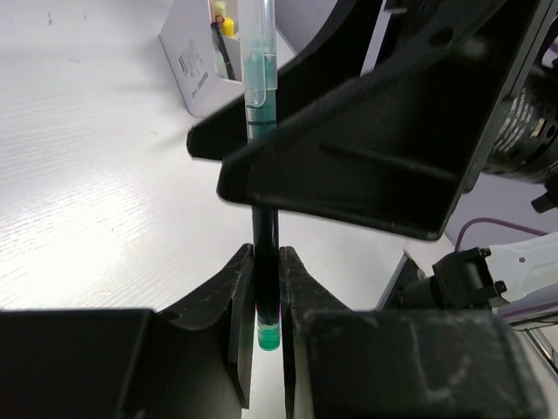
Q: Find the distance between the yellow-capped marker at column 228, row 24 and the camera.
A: ~15.3 inches
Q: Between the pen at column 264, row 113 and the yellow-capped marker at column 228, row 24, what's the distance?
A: ~13.4 inches
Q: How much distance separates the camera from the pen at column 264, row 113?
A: ~4.2 inches
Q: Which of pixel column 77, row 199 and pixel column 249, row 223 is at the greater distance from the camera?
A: pixel column 249, row 223
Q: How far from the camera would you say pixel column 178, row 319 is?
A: ~2.7 inches
